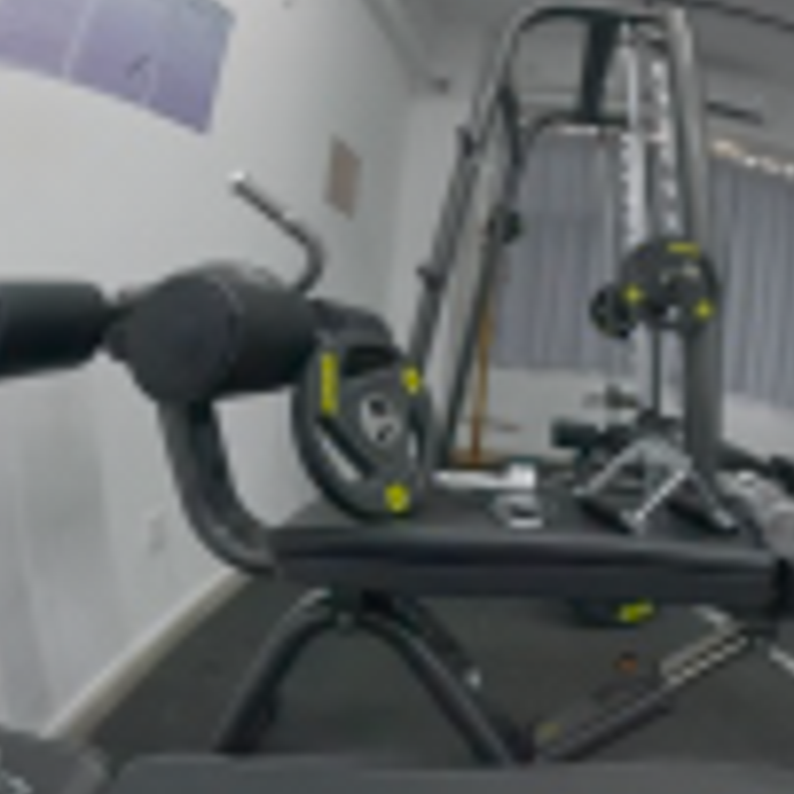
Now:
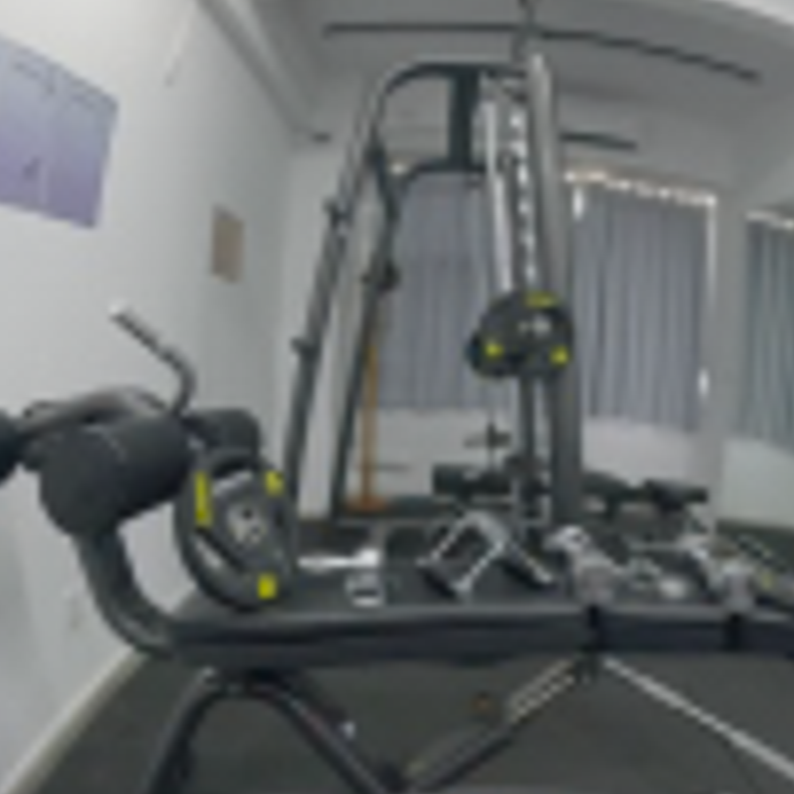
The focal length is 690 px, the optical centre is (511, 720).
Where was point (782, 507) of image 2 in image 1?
out of view
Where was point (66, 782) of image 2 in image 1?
[130, 719]
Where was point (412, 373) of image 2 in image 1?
[529, 330]
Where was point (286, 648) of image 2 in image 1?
[418, 569]
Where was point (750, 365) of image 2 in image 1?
out of view
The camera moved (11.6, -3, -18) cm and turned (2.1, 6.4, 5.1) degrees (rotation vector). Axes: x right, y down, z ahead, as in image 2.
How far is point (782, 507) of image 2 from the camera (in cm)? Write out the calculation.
In image 1: out of view, so can't triangulate
Depth ≈ 512.6 cm
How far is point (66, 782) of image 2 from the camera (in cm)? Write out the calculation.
In image 1: (130, 719)
Lens distortion: too large to triangulate
Depth ≈ 152.8 cm
